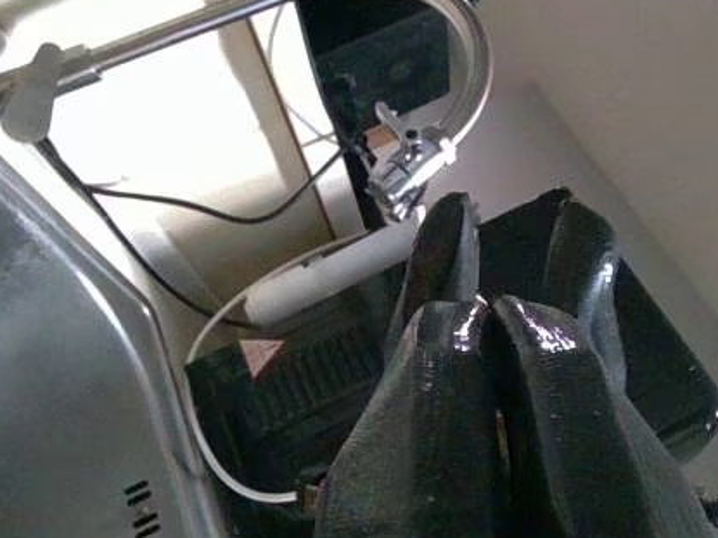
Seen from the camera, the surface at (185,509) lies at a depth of 0.573 m.
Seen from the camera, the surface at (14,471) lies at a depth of 0.583 m.
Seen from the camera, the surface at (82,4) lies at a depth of 0.524 m.
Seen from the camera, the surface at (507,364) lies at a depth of 0.076 m.
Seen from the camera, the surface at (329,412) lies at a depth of 0.679 m.
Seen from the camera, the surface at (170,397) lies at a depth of 0.643 m.
